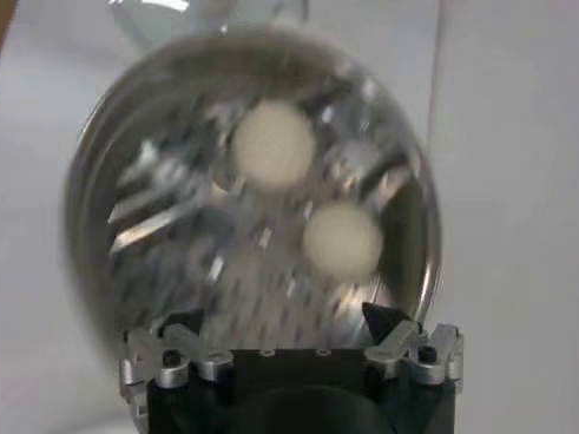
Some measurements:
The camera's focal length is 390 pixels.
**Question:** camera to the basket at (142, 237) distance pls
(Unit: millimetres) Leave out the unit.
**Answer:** 309

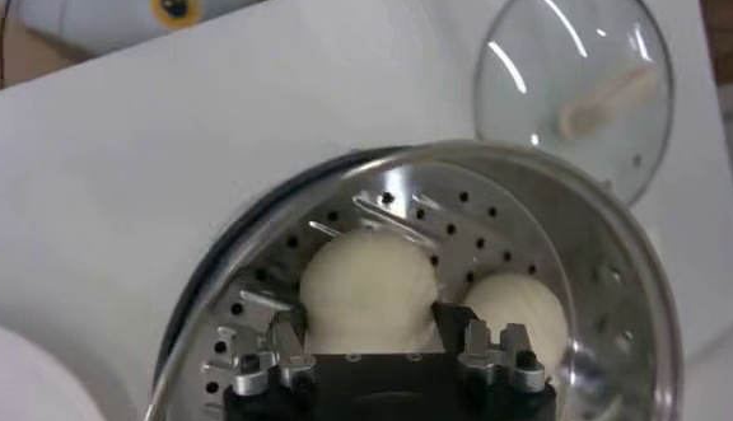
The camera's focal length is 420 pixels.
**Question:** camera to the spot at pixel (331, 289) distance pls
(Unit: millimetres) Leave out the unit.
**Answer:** 229

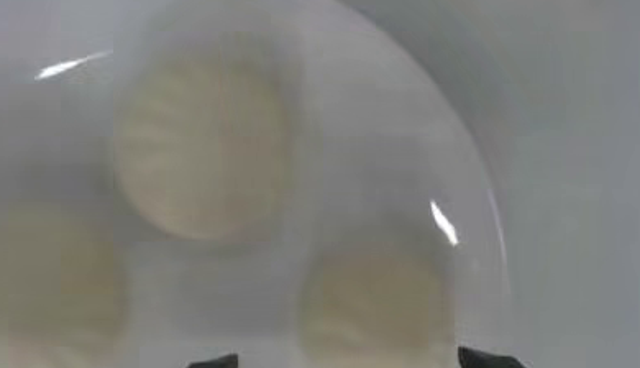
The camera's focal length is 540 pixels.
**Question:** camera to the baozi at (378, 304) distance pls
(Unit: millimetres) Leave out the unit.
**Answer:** 273

